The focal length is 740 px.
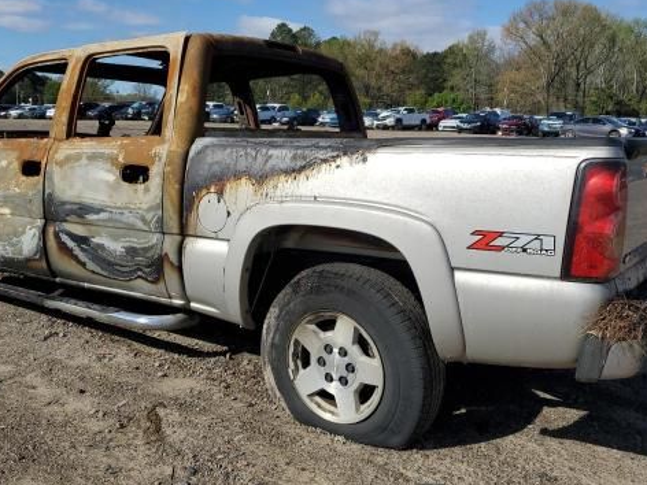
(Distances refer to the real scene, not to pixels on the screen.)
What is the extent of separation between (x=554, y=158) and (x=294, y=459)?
1.68m

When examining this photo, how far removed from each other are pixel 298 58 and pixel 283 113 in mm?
4233

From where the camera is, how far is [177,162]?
12.6 ft

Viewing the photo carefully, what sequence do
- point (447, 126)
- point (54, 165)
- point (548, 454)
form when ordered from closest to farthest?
point (548, 454), point (54, 165), point (447, 126)

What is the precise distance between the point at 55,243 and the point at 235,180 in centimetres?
148

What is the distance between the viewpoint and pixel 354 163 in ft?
10.7

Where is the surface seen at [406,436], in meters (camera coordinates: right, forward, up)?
(0.36, 3.28, -0.85)

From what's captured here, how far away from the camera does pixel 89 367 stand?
4.31m

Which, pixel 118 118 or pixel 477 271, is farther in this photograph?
pixel 118 118

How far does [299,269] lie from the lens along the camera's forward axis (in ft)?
13.2

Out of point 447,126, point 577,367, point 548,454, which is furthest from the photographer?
point 447,126

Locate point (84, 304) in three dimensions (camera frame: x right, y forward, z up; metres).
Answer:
(-1.44, 4.42, -0.38)

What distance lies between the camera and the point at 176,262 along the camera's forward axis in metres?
3.90

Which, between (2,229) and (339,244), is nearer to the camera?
(339,244)

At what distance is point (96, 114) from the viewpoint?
4.89 metres

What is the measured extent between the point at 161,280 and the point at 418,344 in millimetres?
1550

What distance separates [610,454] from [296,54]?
3.08 metres

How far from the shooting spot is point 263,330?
3.64 m

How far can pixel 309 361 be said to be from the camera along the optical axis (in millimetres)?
3587

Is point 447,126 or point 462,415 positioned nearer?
point 462,415

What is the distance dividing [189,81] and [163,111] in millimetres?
238

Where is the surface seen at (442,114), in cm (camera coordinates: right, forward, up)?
(1025, 6465, 1112)

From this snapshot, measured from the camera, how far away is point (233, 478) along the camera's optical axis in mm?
3124
